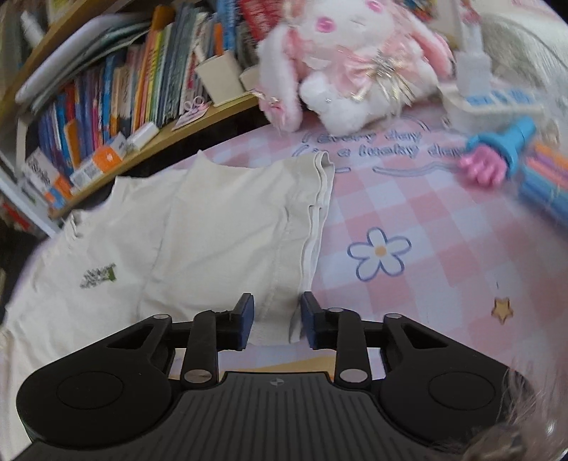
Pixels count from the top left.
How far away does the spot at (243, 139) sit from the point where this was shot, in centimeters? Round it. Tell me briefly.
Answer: From where the picture was taken, the spot at (243, 139) is about 34 centimeters away.
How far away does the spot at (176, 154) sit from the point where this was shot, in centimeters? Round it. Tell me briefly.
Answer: From where the picture was taken, the spot at (176, 154) is about 41 centimeters away.
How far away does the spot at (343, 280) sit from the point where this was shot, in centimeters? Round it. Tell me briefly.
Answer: From where the picture was taken, the spot at (343, 280) is about 17 centimeters away.
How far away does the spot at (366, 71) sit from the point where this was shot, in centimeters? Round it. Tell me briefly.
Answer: From where the picture was taken, the spot at (366, 71) is about 21 centimeters away.
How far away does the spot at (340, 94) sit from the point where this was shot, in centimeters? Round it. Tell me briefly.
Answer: From where the picture was taken, the spot at (340, 94) is about 22 centimeters away.
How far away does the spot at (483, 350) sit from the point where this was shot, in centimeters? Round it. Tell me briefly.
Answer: From where the picture was taken, the spot at (483, 350) is about 10 centimeters away.
